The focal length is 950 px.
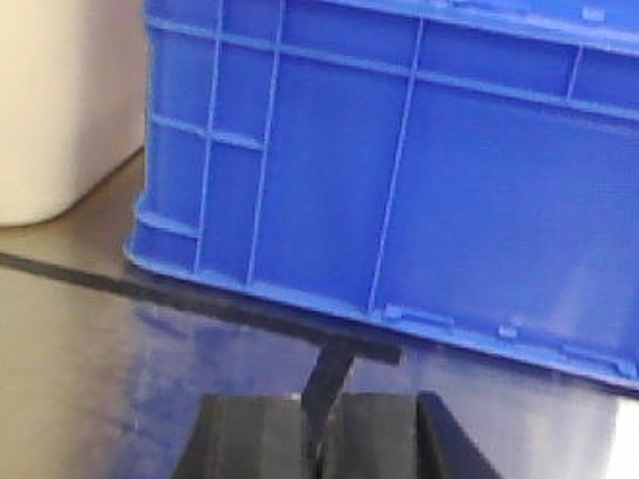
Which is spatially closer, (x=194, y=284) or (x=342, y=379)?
(x=342, y=379)

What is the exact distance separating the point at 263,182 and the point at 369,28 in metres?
0.095

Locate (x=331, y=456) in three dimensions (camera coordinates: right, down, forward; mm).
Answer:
(1, 23, 103)

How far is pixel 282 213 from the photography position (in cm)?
48.1

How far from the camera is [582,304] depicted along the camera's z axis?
468 mm

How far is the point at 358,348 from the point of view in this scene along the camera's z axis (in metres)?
0.469

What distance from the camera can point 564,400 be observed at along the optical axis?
0.455 meters

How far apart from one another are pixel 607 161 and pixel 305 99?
0.470 feet

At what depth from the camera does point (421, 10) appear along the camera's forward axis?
42.2 cm

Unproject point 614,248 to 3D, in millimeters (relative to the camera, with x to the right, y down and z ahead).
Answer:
(140, 4, 454)

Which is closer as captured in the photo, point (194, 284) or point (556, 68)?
point (556, 68)

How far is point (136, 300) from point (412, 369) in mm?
142

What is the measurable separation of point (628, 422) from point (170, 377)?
0.211 meters

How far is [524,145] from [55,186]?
0.262 m

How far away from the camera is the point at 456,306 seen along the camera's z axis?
482 mm

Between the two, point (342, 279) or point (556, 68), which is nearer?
point (556, 68)

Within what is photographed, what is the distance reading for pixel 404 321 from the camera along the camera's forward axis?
1.597ft

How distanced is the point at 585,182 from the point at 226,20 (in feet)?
0.607

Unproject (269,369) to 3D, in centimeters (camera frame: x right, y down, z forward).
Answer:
(-2.3, 6.1, 44.3)

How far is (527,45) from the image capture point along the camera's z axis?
425 millimetres

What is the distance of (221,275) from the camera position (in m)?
0.497
